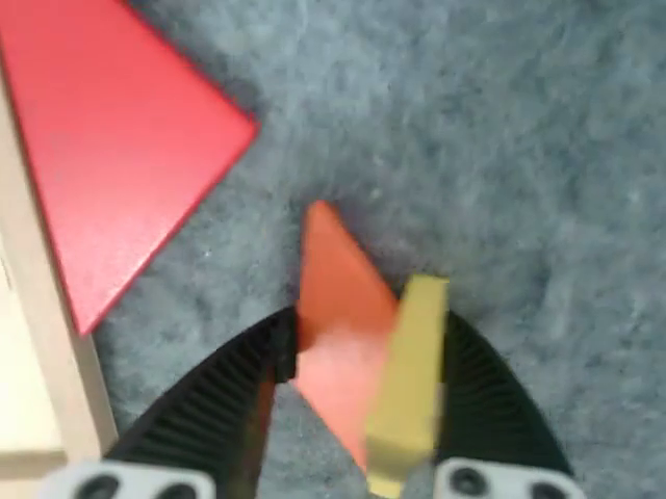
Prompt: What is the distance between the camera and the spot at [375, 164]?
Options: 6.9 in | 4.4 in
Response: 4.4 in

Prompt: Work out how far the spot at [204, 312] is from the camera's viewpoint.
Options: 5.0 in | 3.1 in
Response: 5.0 in

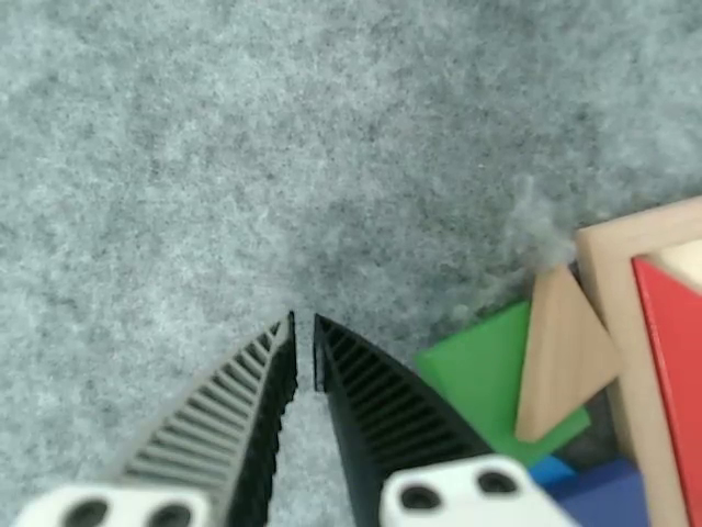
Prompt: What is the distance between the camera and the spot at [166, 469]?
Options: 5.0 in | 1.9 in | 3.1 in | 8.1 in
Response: 3.1 in

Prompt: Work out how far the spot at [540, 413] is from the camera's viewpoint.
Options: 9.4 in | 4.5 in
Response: 4.5 in

